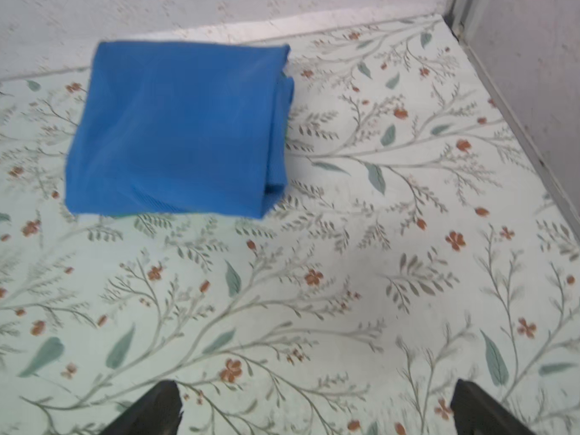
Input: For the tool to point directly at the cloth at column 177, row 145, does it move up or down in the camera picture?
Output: up
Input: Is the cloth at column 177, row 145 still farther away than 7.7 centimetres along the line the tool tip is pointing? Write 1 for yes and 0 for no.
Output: 1
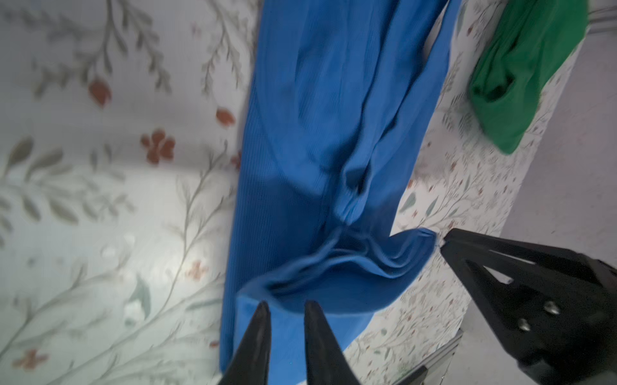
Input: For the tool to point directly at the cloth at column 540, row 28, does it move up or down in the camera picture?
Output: up
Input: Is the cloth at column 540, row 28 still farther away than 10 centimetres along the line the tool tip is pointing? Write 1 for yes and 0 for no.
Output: 1
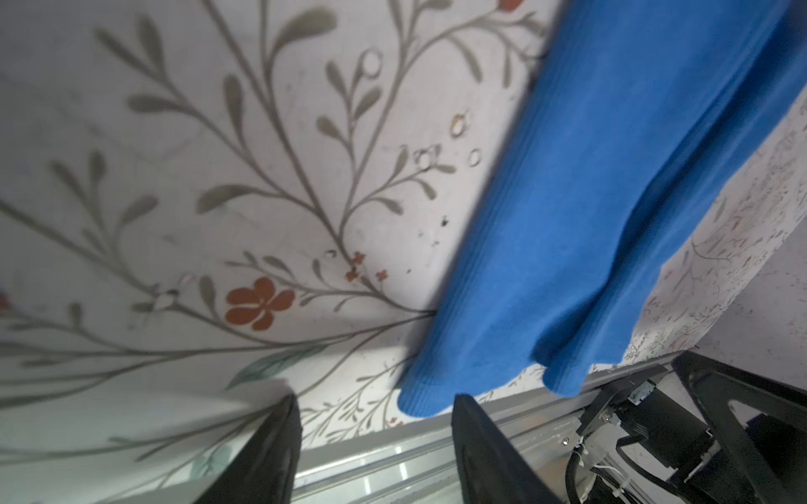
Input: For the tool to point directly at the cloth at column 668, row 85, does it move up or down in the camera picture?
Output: up
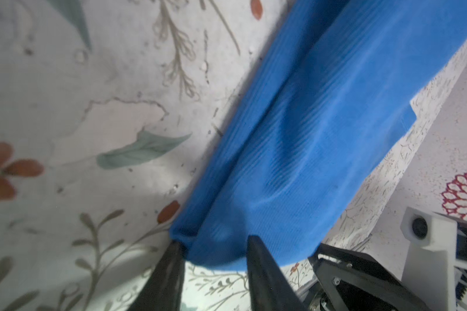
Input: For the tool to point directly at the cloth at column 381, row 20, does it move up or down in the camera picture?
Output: up
